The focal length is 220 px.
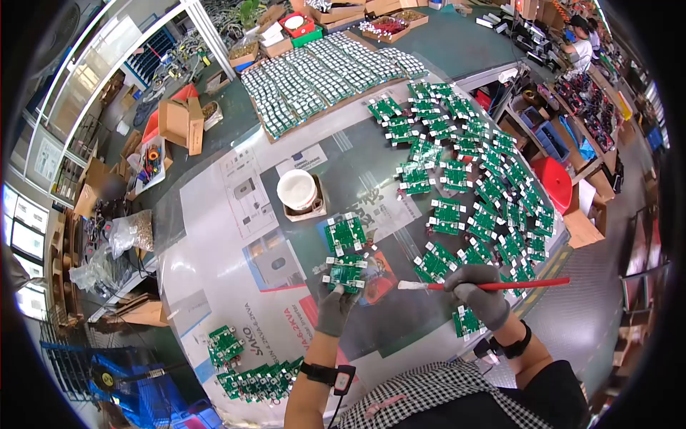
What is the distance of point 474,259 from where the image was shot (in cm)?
48.4

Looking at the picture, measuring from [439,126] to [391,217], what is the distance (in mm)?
330

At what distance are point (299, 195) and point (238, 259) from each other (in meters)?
0.281

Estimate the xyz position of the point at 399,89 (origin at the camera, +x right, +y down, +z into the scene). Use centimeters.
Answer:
(22.2, -42.5, 70.8)

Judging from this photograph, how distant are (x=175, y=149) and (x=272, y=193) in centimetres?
64.9

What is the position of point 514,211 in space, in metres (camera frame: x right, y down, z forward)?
(0.512, 0.016, 0.496)

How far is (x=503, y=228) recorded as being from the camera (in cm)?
49.1

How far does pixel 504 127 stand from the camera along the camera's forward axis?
1225 mm

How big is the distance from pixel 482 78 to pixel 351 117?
2.369ft

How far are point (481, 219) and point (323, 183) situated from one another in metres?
0.468

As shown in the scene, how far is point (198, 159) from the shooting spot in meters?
0.766

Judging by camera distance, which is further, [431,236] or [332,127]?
[332,127]

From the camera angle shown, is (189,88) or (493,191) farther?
(189,88)

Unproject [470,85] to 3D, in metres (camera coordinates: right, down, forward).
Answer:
(0.576, -0.529, 0.734)

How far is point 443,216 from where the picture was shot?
532mm

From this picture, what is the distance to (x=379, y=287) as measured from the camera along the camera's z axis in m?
0.527

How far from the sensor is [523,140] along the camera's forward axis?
1.132m

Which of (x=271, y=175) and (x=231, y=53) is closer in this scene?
(x=271, y=175)

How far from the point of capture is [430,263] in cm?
49.9

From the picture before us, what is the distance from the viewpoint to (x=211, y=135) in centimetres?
80.0

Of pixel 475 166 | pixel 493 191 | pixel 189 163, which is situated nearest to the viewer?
pixel 493 191

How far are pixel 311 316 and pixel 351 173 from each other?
41.7 cm

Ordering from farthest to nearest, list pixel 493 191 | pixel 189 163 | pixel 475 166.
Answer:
pixel 189 163
pixel 475 166
pixel 493 191
